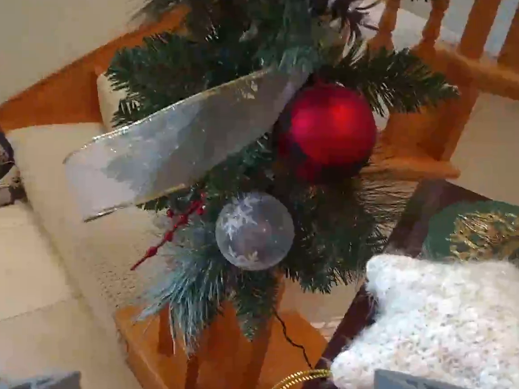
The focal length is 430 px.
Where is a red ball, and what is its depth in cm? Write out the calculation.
Pixel: (325, 133)
Edge pixels: (277, 143), (374, 120)
Span in the image = √((374 − 277)² + (143 − 120)²) = 100 px
True span ≈ 7.8 cm
Depth = focal length × true span / span in the image = 430 × 7.8 / 100 = 33.5 cm
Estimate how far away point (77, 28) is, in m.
1.512
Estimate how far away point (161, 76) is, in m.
0.342
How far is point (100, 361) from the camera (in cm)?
101.1
